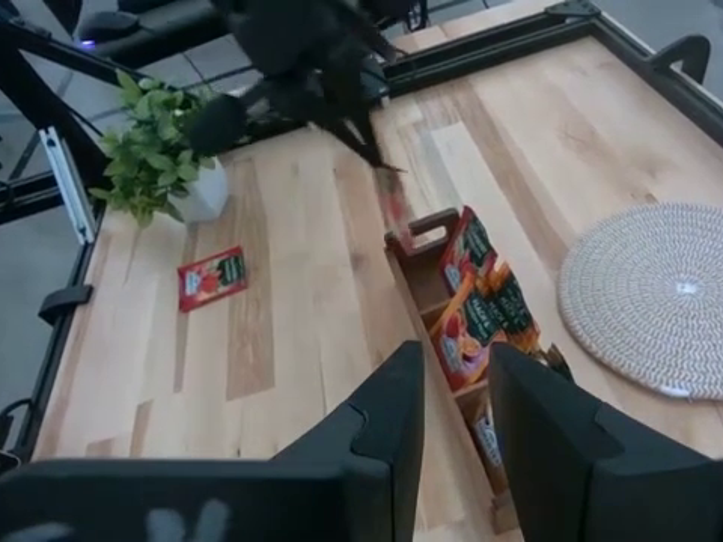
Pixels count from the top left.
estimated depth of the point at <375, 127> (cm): 66
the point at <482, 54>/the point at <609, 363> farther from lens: point at <482, 54>
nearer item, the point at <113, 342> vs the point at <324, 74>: point at <324, 74>
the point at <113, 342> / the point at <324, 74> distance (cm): 37
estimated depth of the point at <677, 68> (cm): 54
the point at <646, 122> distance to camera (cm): 52
